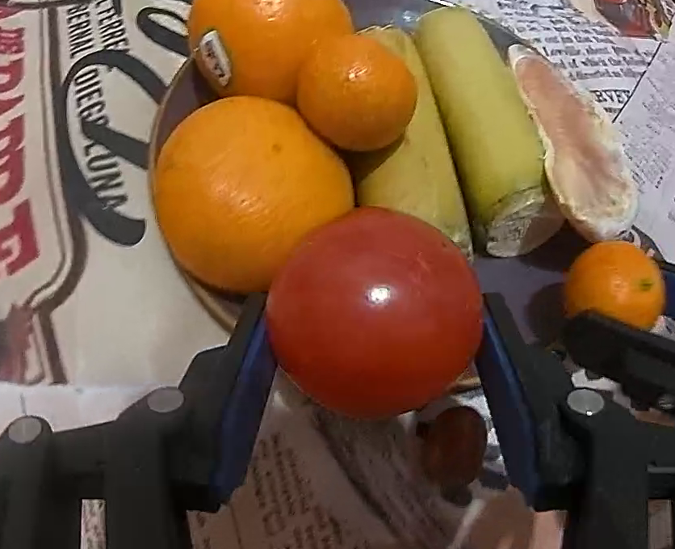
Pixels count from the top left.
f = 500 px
is the red tomato at pixel (372, 309) nearer to camera compared to the small mandarin at pixel (357, 90)
Write 1 for yes and 0 for no. -> 1
what depth is the point at (454, 333) at
Measure in centimeters. Roughly is fine. Tell me briefly. -> Around 9 centimetres.
From the camera's point of view, is the point at (563, 48) more than 50 centimetres away? Write 1 for yes and 0 for no. -> 0
How far away does the point at (17, 12) sit from the point where this was shot in centimeters? Roughly is fine. Tell me briefly. -> It's 21 centimetres away.
From the red tomato at pixel (372, 309), how far is the point at (622, 492) in centimeters? Roughly is fine. Tell me briefly. -> Straight line: 5 centimetres.
What is the direct line distance between the point at (329, 447) and the small mandarin at pixel (357, 90) in centimeters? Roughly is fine. Tell me briefly. -> Estimated: 11 centimetres.
I'd like to know the distance between the point at (17, 12) and the point at (454, 333). Measure in centimeters. Roughly is fine. Tell me briefly. -> About 28 centimetres apart.
